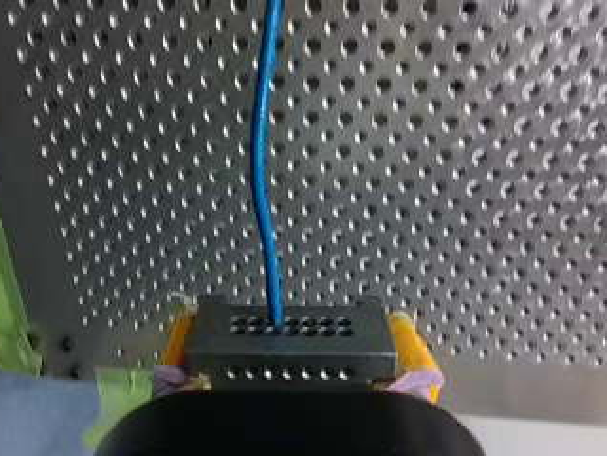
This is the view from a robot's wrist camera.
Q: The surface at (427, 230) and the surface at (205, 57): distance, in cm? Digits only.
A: 16.8
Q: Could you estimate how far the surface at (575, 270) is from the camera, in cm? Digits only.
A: 36.2
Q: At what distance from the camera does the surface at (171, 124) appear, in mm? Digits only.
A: 341
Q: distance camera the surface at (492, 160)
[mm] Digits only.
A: 332
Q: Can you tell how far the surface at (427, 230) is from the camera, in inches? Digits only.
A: 14.1
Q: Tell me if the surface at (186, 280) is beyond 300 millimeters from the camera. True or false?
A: True
